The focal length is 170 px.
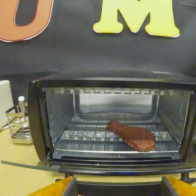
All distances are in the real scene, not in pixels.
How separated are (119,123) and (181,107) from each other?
140 mm

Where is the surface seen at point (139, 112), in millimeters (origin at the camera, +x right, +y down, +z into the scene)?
(120, 48, 484)

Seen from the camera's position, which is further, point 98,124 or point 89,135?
point 98,124

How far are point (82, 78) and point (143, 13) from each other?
0.523 meters

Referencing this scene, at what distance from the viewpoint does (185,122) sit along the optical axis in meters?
0.271

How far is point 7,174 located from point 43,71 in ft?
1.503

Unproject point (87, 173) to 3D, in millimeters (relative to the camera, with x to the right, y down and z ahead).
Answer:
(-22, 153, 279)

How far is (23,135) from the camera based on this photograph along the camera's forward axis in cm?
41.1

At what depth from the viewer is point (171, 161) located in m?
0.278

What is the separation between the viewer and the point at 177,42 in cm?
60.4

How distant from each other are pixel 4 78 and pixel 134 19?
58.6 centimetres

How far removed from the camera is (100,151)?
0.318 m

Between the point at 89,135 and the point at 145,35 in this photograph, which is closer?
the point at 89,135

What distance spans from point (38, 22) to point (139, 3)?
0.418 m

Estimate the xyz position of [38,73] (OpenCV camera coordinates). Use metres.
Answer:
(-0.233, -0.111, 0.635)

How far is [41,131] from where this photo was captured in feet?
0.912

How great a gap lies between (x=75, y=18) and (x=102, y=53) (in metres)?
0.205

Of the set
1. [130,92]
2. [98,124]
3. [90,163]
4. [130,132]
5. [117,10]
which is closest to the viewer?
[130,92]

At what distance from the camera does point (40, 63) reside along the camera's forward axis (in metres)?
0.630

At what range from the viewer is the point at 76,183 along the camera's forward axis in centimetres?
13.5

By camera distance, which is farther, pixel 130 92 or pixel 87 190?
pixel 130 92

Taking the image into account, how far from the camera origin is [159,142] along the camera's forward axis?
0.331 metres

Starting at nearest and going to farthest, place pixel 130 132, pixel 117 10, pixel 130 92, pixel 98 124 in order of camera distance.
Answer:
pixel 130 92 → pixel 130 132 → pixel 98 124 → pixel 117 10
